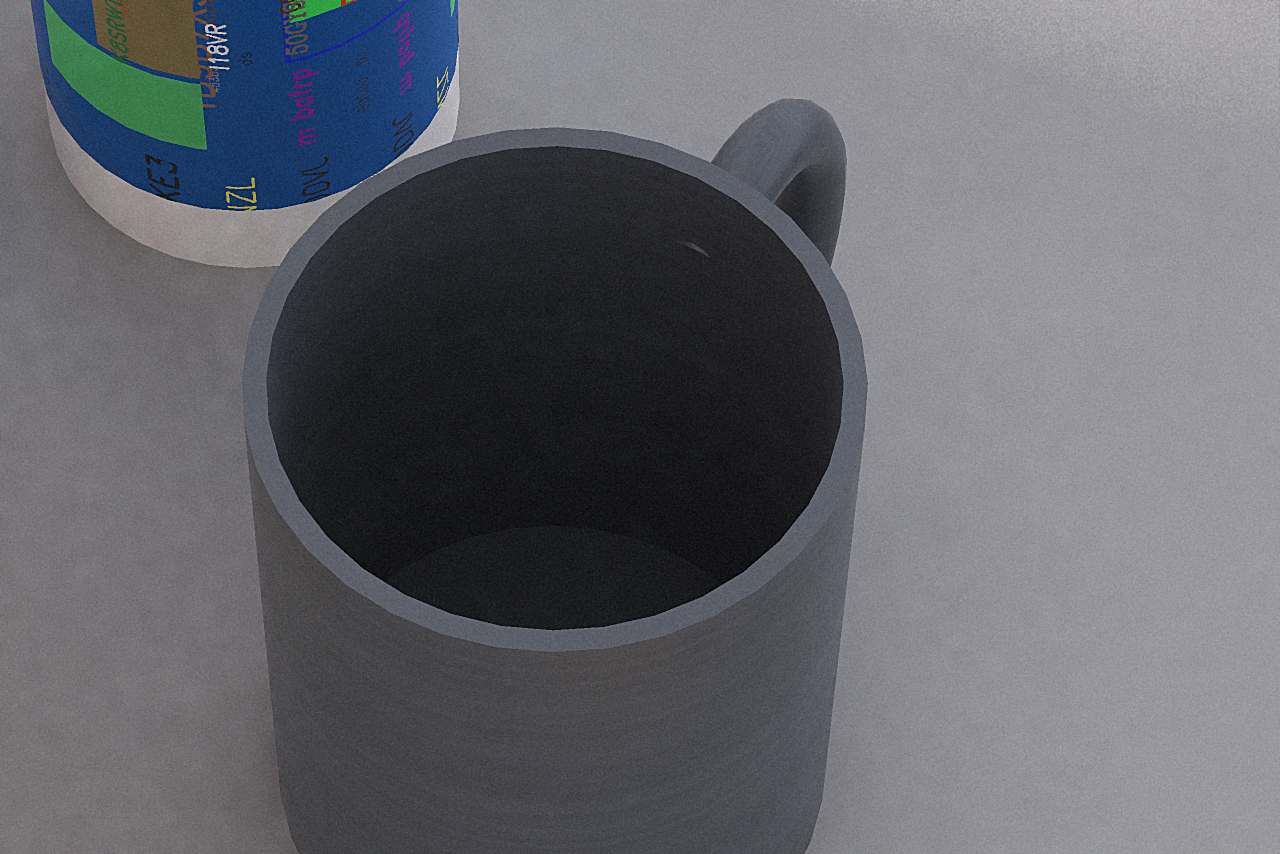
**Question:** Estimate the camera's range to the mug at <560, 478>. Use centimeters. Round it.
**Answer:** 66 cm.

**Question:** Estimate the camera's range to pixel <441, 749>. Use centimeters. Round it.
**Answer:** 57 cm.

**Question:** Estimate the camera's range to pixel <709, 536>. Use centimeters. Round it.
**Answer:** 65 cm.

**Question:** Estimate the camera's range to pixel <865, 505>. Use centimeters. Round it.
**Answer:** 67 cm.

